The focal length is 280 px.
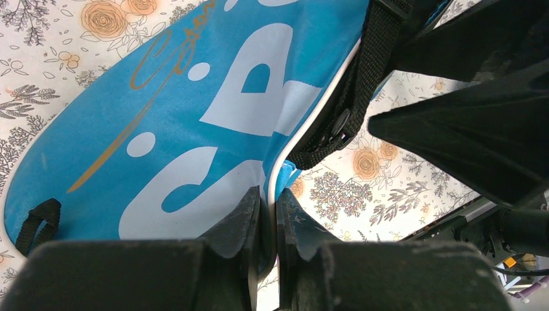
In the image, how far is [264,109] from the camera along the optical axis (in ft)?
0.554

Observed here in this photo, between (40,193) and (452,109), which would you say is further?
(40,193)

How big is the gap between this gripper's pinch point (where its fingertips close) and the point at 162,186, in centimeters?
6.7

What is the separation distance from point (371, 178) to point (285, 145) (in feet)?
0.854

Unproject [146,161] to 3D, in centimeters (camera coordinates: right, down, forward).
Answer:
(-8.3, 0.2, 17.8)

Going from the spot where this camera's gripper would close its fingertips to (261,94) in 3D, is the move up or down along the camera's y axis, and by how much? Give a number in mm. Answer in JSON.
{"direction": "up", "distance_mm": 59}

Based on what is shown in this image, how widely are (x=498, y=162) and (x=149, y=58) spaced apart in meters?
0.253

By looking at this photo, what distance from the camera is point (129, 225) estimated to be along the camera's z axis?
15.1 cm

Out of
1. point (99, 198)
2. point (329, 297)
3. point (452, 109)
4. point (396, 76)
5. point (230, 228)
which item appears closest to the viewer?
point (329, 297)

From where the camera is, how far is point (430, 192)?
0.382 m

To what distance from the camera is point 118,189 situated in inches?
6.68

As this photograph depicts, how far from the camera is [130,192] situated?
0.166 m

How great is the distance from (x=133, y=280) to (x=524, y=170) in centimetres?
15.5

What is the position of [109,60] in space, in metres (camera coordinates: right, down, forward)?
(-0.161, -0.095, 0.267)

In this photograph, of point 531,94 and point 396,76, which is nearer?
point 531,94

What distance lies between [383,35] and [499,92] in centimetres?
5.4

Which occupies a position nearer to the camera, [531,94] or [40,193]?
[531,94]

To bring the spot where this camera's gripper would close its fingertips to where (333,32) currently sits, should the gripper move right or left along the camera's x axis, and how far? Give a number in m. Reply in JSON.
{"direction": "right", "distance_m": 0.032}

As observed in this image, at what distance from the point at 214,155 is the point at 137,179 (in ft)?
0.167

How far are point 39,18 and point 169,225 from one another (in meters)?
0.251

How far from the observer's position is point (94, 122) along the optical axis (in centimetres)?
20.4

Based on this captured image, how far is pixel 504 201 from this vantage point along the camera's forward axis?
12.9cm

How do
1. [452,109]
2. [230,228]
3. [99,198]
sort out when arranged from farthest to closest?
[99,198] > [452,109] > [230,228]

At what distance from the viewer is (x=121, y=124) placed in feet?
0.659

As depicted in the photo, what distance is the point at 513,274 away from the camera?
1.361 ft

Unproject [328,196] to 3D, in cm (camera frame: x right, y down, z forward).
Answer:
(6.2, 4.5, 32.9)

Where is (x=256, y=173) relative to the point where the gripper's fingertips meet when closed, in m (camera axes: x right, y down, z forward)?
(-0.008, -0.010, 0.001)
